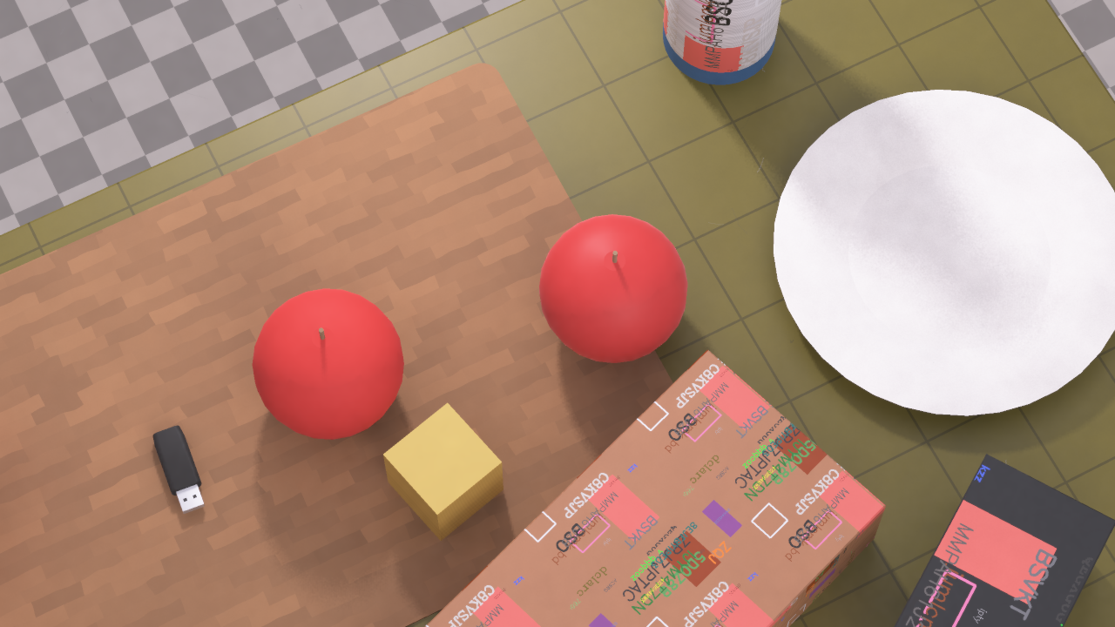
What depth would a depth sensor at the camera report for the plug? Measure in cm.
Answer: 140 cm
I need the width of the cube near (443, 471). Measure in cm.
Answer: 5 cm
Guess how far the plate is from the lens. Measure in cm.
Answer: 145 cm
